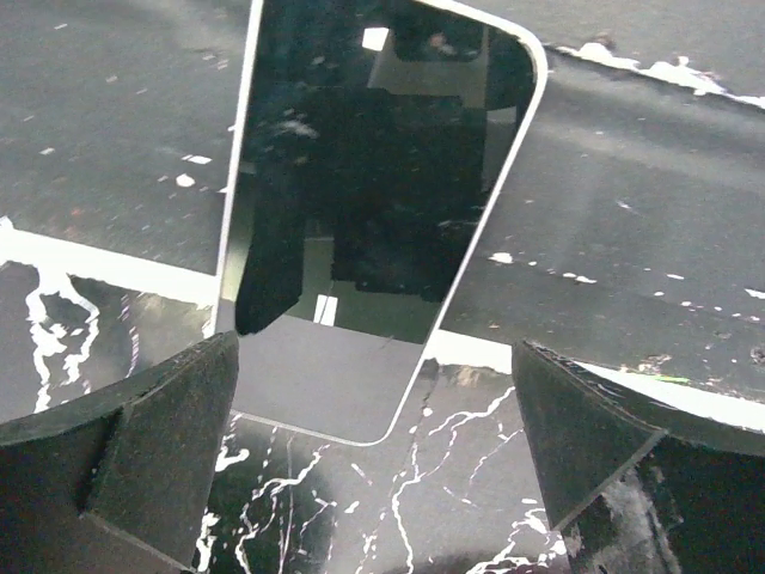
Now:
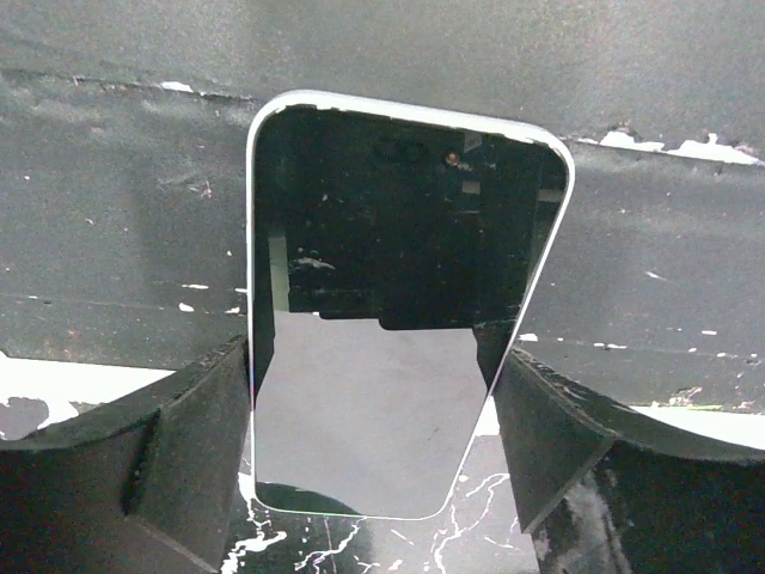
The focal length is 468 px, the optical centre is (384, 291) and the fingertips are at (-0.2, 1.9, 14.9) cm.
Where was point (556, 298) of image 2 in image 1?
[530, 217]
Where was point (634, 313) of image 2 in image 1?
[604, 245]
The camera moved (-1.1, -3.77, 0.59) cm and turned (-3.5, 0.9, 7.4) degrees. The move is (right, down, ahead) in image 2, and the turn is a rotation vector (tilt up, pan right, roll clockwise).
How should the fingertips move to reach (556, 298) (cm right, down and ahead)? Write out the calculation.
Match in image 1: (530, 217)
Lens distortion: small
With the camera's turn undone = (530, 217) rotated by (3.5, -0.9, -7.4) degrees = (511, 170)
Shift in y = 170 - 298 = -128 px
Pixels from centre = 170 - 291 = -121 px
Depth = (focal length · move down - pixels from centre · move ahead) / shift = (468 · (-3.77) - (-121) · 0.59) / (-128) = (-1764.36 - (-71.39)) / (-128) = -1692.97 / (-128) = 13.2 cm
Right of the camera = (x - centre x) · depth / focal length = (556 - 384) · 13.2 / 468 = 4.9 cm
Down from the camera = (y - centre y) · depth / focal length = (298 - 291) · 13.2 / 468 = 0.2 cm
From the fingertips = (right, down, depth) - fingertips = (4.9, 0.2, 13.2) - (-0.2, 1.9, 14.9) = (5.1, -1.7, -1.7) cm
Between the fingers? no
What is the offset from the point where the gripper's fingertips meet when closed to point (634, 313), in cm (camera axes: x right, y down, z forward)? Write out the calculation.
Match in image 1: (604, 245)
Lens distortion: small
With the camera's turn undone = (604, 245) rotated by (3.5, -0.9, -7.4) degrees = (588, 189)
Shift in y = 189 - 313 = -124 px
Pixels from centre = 189 - 291 = -102 px
Depth = (focal length · move down - pixels from centre · move ahead) / shift = (468 · (-3.77) - (-102) · 0.59) / (-124) = (-1764.36 - (-60.18)) / (-124) = -1704.18 / (-124) = 13.7 cm
Right of the camera = (x - centre x) · depth / focal length = (634 - 384) · 13.7 / 468 = 7.3 cm
Down from the camera = (y - centre y) · depth / focal length = (313 - 291) · 13.7 / 468 = 0.6 cm
From the fingertips = (right, down, depth) - fingertips = (7.3, 0.6, 13.7) - (-0.2, 1.9, 14.9) = (7.5, -1.3, -1.2) cm
Between the fingers? no
